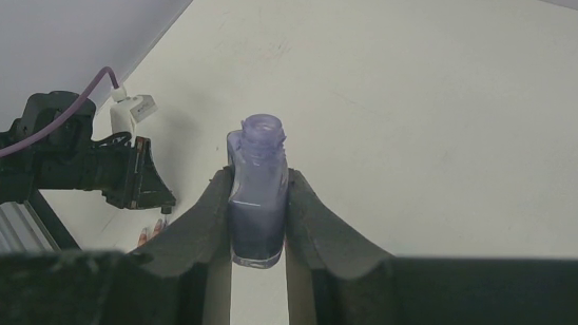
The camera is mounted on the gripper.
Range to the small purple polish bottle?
119 mm
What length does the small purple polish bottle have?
48 mm
